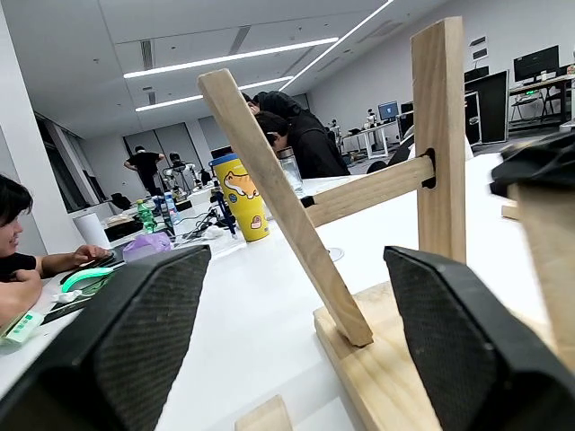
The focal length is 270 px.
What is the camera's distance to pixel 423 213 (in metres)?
0.232

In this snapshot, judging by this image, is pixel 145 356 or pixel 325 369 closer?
pixel 145 356

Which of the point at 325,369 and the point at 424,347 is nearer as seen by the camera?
the point at 424,347

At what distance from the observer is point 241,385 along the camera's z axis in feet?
0.817

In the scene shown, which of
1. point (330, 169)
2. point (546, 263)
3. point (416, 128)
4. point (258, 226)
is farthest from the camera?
point (330, 169)

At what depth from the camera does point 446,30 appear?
0.616 feet

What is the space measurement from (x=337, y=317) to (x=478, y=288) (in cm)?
14.9

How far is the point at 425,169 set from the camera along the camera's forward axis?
0.213 meters

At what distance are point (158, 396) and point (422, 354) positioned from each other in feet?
0.229

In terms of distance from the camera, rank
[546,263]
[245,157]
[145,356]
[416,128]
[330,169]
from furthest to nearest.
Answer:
[330,169], [416,128], [245,157], [546,263], [145,356]

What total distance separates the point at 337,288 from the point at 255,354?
138 mm

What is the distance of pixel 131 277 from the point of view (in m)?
0.064

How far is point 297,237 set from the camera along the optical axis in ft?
0.607

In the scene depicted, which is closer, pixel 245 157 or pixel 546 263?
pixel 546 263

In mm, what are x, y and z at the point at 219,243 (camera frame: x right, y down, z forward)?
(-198, 23, 731)

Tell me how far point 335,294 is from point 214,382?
158mm

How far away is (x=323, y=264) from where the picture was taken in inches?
7.55

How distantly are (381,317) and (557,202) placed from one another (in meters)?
0.152

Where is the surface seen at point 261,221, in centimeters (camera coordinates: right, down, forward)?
(-7.7, -3.4, 66.3)

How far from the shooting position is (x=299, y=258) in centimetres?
19.5

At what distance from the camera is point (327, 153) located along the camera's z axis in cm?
145.5

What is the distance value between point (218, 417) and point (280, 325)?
4.32 inches

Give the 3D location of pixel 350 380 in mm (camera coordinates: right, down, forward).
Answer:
(40, 100, 189)
